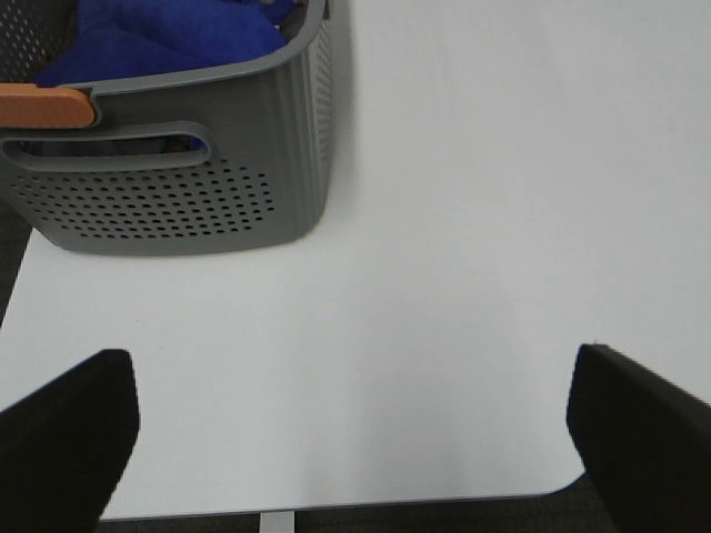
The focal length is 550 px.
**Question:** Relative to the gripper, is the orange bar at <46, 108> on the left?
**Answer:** yes

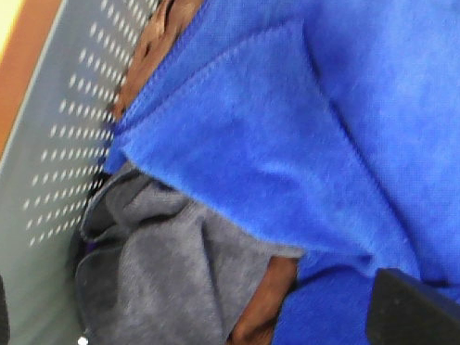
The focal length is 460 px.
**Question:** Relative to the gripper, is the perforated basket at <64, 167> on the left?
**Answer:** yes

